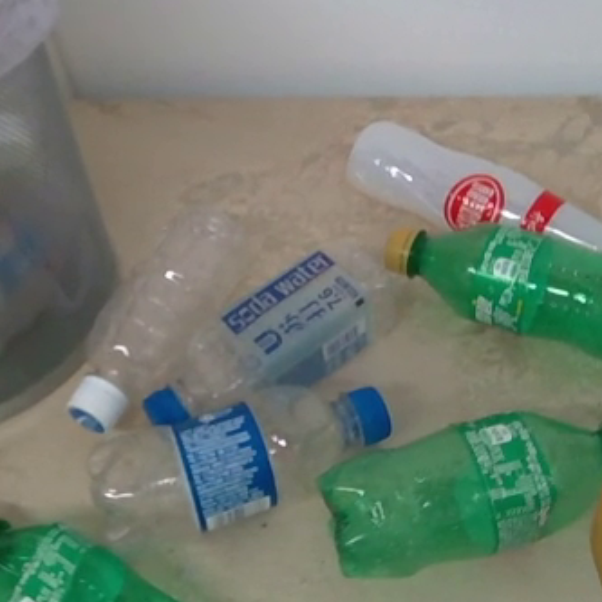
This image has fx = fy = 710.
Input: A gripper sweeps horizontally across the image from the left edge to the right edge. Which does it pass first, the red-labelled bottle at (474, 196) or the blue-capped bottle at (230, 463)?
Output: the blue-capped bottle
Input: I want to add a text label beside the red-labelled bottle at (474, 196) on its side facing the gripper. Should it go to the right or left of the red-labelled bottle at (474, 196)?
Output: left
